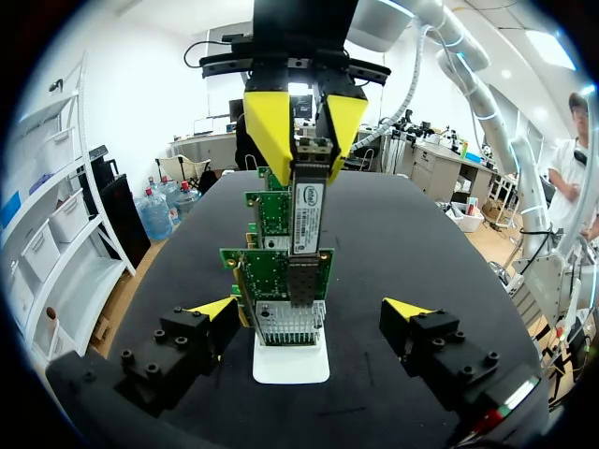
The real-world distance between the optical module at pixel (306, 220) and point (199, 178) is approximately 2.297 m.
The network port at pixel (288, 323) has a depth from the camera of 0.147 m.
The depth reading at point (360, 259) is 0.319 m.
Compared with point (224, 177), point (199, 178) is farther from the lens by 1.314 m.
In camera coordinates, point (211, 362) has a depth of 0.062 m.
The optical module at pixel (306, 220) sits 0.096 m from the camera.
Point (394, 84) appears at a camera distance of 2.197 m.
